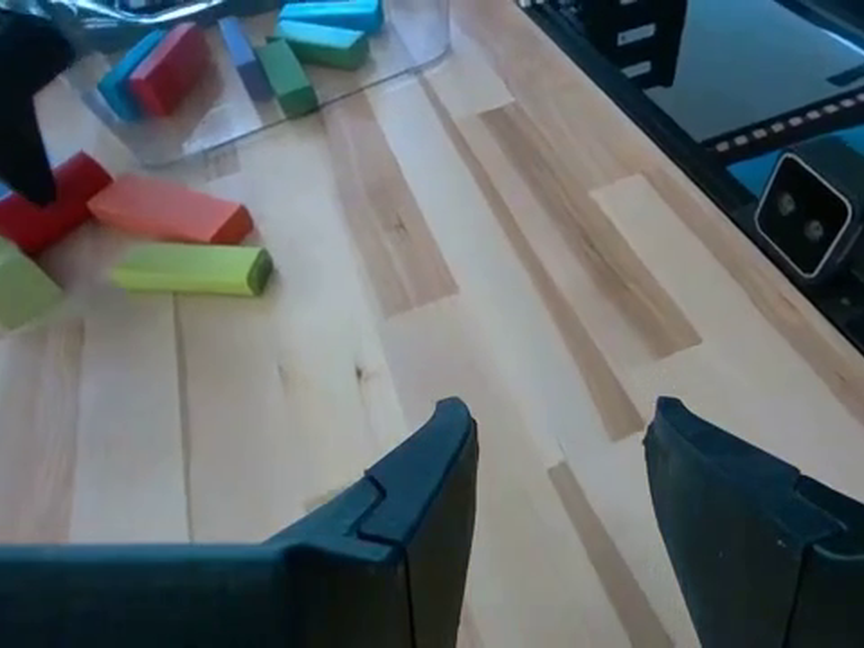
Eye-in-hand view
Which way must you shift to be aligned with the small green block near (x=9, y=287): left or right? left
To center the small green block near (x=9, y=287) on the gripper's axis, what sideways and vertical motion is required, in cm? left by 25.0, down by 2.0
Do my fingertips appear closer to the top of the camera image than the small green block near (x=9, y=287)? no
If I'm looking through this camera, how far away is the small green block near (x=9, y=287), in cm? 27.8
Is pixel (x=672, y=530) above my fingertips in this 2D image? no
